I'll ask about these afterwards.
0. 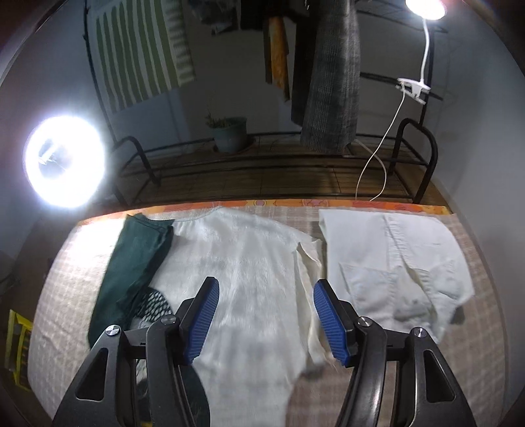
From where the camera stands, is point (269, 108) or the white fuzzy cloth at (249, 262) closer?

The white fuzzy cloth at (249, 262).

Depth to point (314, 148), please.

~53 cm.

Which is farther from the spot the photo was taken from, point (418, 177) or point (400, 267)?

Point (418, 177).

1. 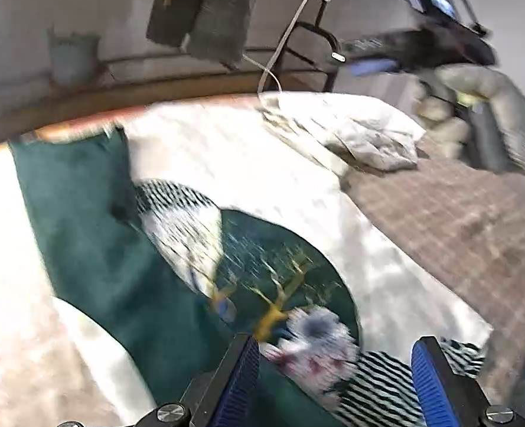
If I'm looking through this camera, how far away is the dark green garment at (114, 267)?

~31 cm.

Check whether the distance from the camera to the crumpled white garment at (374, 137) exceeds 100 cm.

Nope.

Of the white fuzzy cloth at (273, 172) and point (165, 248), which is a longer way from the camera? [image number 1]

The white fuzzy cloth at (273, 172).

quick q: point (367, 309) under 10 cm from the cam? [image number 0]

Nope.

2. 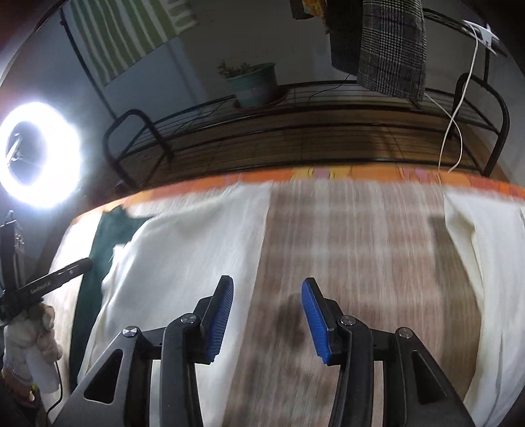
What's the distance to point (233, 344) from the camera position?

~11 cm.

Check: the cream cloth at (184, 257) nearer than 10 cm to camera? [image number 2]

Nope.

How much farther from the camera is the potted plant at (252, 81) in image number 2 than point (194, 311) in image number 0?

37 cm.

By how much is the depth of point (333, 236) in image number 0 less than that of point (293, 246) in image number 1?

8 cm.

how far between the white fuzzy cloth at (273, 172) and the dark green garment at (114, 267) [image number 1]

~25 cm.

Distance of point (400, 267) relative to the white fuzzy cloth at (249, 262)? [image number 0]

~24 cm.

